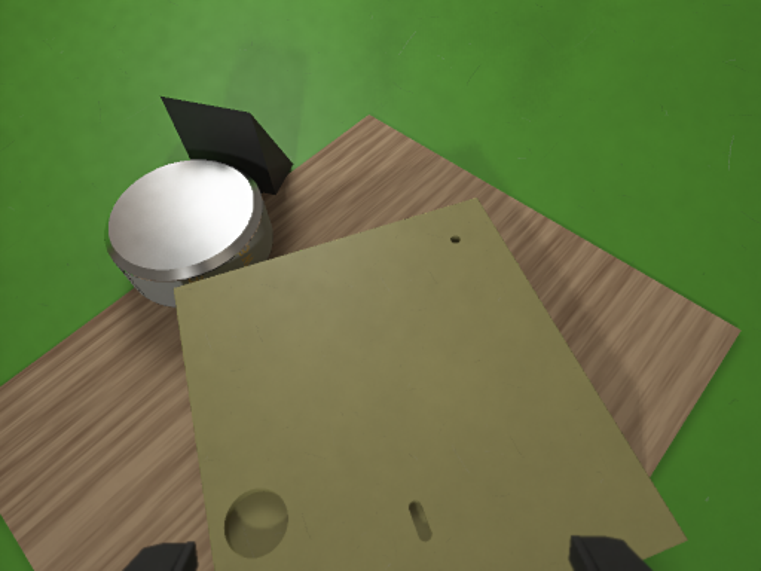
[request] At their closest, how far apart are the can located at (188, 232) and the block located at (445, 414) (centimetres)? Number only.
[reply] 0.6
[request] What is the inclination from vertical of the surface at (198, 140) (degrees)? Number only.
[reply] 0
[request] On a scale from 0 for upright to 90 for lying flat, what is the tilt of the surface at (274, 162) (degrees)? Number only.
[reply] 1
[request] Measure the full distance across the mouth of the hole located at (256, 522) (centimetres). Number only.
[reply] 2.4
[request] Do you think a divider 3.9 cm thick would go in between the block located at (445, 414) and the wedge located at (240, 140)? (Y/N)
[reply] Y
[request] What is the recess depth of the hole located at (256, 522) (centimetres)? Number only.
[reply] 0.5
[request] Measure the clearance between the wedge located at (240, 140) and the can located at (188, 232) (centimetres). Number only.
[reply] 0.9
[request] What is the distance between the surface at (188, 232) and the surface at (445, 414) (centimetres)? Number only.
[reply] 16.0
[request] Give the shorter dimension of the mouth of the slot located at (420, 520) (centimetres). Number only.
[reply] 0.5
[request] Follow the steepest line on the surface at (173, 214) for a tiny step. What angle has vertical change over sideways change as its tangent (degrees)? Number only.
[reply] 0
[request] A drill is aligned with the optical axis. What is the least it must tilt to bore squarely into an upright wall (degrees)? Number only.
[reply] 57
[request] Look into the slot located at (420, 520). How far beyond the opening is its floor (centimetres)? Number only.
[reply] 0.3
